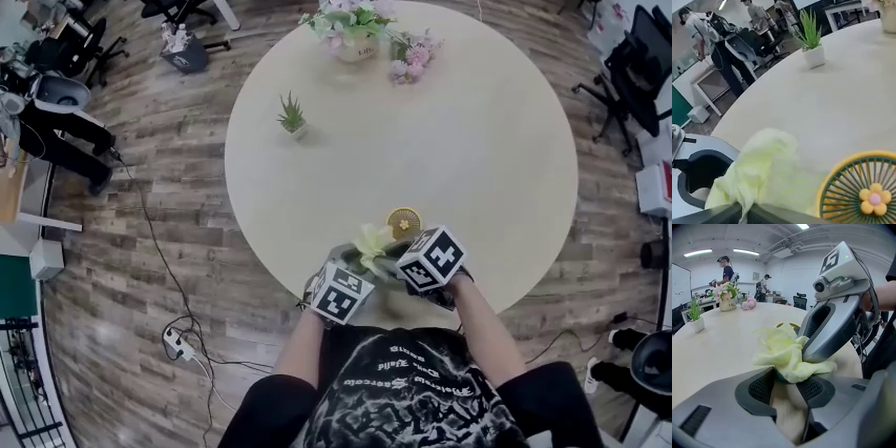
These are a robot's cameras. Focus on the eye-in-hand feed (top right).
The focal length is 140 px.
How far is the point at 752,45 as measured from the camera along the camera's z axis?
3104mm

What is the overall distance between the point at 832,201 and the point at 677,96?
11.742ft

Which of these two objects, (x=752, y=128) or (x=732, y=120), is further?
(x=732, y=120)

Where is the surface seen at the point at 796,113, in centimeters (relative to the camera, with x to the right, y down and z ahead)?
(2.2, 0.2, 25.2)

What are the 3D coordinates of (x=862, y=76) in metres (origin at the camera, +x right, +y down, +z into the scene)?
(0.147, -0.068, 0.262)

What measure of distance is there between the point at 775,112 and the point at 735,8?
511.2 cm

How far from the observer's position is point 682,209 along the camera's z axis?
0.07 m

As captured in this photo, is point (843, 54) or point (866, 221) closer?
point (866, 221)

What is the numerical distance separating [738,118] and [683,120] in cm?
344.0

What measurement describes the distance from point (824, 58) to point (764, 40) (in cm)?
330.6

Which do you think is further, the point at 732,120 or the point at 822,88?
the point at 732,120

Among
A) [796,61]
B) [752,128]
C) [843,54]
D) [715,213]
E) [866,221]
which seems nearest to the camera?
[715,213]

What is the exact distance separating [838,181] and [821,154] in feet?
0.16

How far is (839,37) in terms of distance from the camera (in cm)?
50.2

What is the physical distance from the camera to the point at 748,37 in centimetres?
307.6

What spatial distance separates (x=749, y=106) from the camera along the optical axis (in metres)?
0.35

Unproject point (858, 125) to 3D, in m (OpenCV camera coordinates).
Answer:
(0.095, 0.015, 0.180)

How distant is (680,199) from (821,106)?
22.7cm

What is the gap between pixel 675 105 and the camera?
8.838 ft

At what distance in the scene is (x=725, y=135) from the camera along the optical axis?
0.29 metres

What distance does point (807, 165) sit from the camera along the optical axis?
0.529 feet

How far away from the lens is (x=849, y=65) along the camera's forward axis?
1.022 feet

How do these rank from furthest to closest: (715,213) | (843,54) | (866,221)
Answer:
(843,54) > (866,221) > (715,213)
